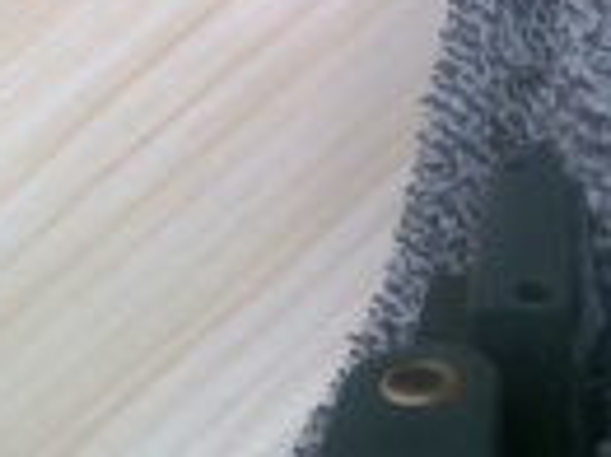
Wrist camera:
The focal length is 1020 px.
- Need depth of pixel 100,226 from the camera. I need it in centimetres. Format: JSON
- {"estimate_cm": 20.1}
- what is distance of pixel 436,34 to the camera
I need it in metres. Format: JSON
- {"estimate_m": 0.186}
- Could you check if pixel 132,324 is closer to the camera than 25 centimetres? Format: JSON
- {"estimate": true}
